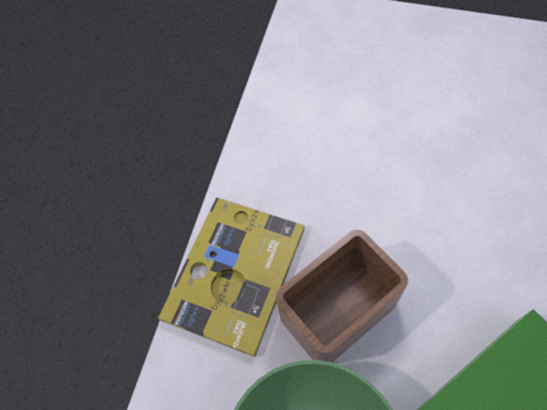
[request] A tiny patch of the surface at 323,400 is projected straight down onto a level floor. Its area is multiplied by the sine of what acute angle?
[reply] 49 deg.
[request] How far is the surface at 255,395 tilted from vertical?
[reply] 14 deg.
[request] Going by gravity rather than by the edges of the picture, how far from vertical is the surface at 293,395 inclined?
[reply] 40 deg.
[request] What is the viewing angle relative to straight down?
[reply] 27 deg.
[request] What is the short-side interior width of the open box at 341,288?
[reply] 5.9 cm.
